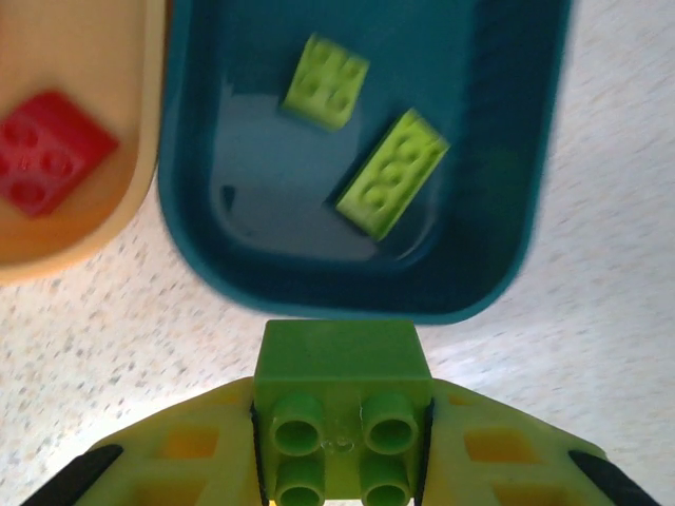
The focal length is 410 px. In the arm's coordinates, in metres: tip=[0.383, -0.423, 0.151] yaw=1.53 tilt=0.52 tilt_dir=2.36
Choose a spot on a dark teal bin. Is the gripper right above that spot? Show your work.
Dark teal bin: at (264, 227)
Spot straight below the gripper: (343, 403)
Gap right in the picture ≈ 0.007 m (measured in the arm's xy plane; from this camera angle, the point appears left of the landing spot)
Gap up in the picture ≈ 0.035 m
Picture right, in the arm's axes = (cos(yaw), sin(yaw)) = (cos(1.53), sin(1.53)) = (0.041, 0.999)
Picture up, in the arm's axes = (-sin(yaw), cos(yaw)) = (-0.999, 0.041)
Move = gap right × picture right + gap up × picture up = 0.007 × (0.041, 0.999) + 0.035 × (-0.999, 0.041) = (-0.035, 0.008) m
Target = tip + move = (0.383, -0.423) + (-0.035, 0.008) = (0.348, -0.415) m
Distance to move = √((-0.035)² + 0.008²) = 0.036 m
Lined up (within 0.02 m)? 0.036 ≥ 0.02, so no
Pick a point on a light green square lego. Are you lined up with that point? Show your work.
Light green square lego: at (340, 364)
Spot straight below the gripper: (343, 403)
Gap right in the picture ≈ -0.005 m
Gap up in the picture ≈ 0.015 m
Picture right, in the arm's axes = (cos(yaw), sin(yaw)) = (cos(1.53), sin(1.53)) = (0.041, 0.999)
Picture up, in the arm's axes = (-sin(yaw), cos(yaw)) = (-0.999, 0.041)
Move = gap right × picture right + gap up × picture up = -0.005 × (0.041, 0.999) + 0.015 × (-0.999, 0.041) = (-0.015, -0.004) m
Target = tip + move = (0.383, -0.423) + (-0.015, -0.004) = (0.368, -0.427) m
Distance to move = √((-0.015)² + (-0.004)²) = 0.016 m
Lined up (within 0.02 m)? 0.016 < 0.02, so yes
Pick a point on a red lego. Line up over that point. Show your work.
Red lego: at (47, 150)
Spot straight below the gripper: (343, 403)
Gap right in the picture ≈ -0.085 m
Gap up in the picture ≈ 0.069 m
Picture right, in the arm's axes = (cos(yaw), sin(yaw)) = (cos(1.53), sin(1.53)) = (0.041, 0.999)
Picture up, in the arm's axes = (-sin(yaw), cos(yaw)) = (-0.999, 0.041)
Move = gap right × picture right + gap up × picture up = -0.085 × (0.041, 0.999) + 0.069 × (-0.999, 0.041) = (-0.072, -0.082) m
Target = tip + move = (0.383, -0.423) + (-0.072, -0.082) = (0.311, -0.505) m
Distance to move = √((-0.072)² + (-0.082)²) = 0.109 m
Lined up to begin with (within 0.02 m)? 0.109 ≥ 0.02, so no
